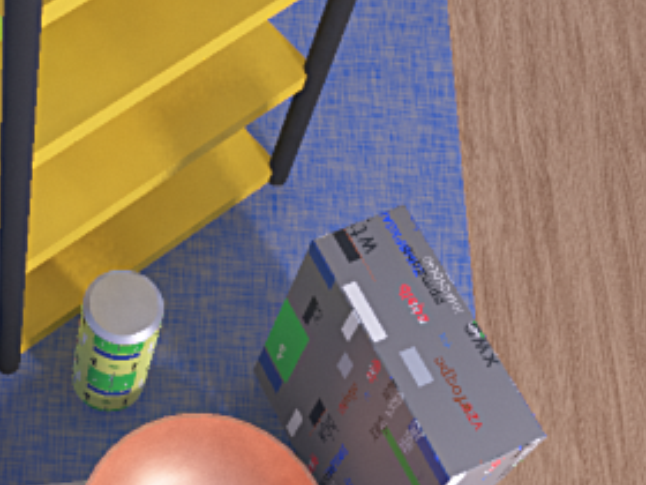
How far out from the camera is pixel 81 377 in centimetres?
96.6

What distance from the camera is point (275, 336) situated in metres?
0.973

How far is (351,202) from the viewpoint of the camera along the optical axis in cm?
112.7

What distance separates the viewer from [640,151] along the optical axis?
2300 mm

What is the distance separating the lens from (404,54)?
120.5 centimetres
